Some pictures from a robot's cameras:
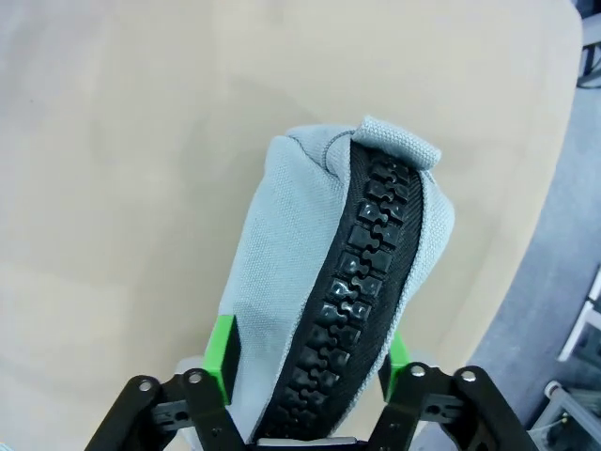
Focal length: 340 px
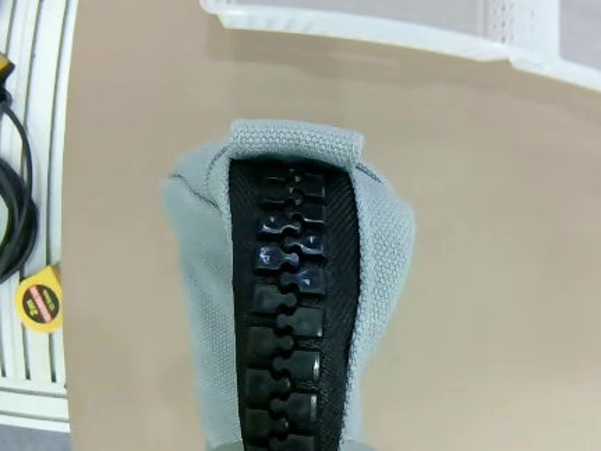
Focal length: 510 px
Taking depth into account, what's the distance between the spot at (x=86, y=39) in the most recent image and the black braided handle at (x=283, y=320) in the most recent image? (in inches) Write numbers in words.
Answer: twelve inches
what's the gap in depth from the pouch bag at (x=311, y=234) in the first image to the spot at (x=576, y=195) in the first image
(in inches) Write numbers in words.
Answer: thirty-nine inches
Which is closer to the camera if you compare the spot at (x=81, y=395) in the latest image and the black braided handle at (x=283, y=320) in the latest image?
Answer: the black braided handle at (x=283, y=320) in the latest image
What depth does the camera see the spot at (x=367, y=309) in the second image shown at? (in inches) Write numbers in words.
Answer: four inches
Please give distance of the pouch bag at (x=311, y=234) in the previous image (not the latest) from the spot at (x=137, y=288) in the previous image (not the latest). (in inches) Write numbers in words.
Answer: five inches
